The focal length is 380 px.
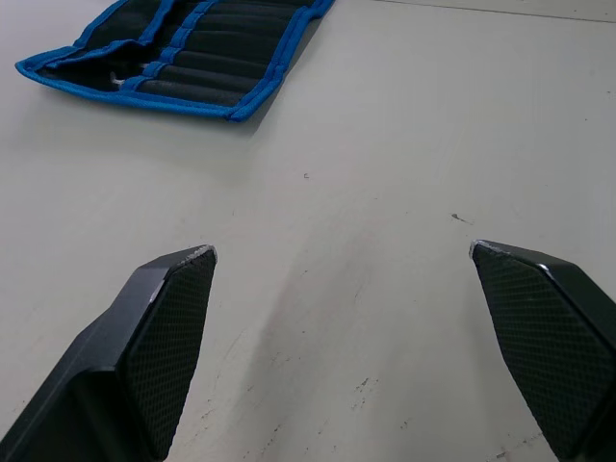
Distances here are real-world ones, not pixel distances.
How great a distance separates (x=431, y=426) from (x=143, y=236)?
129mm

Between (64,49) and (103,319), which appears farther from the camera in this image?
(64,49)

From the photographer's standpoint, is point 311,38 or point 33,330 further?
point 311,38

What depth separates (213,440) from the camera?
4.37 inches

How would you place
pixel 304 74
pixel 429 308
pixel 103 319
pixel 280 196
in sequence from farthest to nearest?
pixel 304 74 > pixel 280 196 > pixel 429 308 > pixel 103 319

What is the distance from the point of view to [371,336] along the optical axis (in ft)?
0.408

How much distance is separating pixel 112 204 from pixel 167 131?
0.168 feet

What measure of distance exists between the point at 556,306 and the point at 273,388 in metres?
0.084

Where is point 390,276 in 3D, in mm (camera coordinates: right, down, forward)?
(29, 17, 136)

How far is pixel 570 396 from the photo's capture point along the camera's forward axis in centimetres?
6.4

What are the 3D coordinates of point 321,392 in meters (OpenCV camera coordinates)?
(0.004, 0.051, 0.116)

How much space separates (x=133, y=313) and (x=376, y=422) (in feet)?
0.262

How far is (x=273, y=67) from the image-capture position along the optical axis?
0.217 meters

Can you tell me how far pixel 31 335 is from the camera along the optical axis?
0.140m

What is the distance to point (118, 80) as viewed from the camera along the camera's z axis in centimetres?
22.4

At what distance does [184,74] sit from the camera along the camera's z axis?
0.220 meters

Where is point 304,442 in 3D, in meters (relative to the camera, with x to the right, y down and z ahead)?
(-0.001, 0.062, 0.109)

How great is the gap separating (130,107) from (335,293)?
16.8 centimetres

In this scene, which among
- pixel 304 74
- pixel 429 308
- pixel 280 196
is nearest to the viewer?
pixel 429 308

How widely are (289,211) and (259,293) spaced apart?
38 mm

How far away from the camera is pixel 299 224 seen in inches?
6.07

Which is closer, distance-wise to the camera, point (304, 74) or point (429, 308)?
point (429, 308)

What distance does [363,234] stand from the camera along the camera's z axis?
0.148m
